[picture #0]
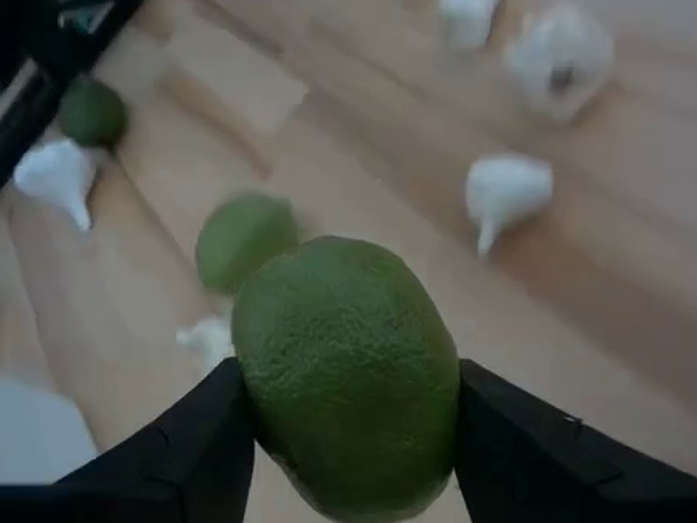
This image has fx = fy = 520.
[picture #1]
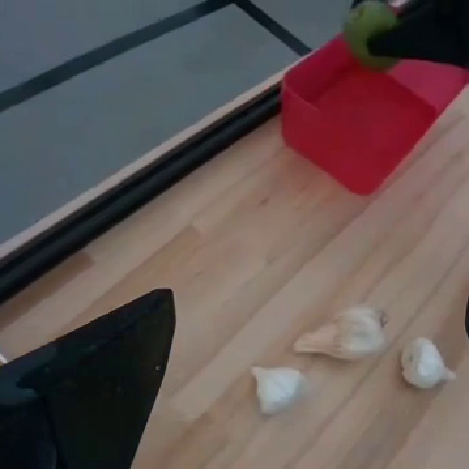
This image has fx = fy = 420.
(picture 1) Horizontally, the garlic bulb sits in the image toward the right.
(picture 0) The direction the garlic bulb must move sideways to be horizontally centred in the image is left.
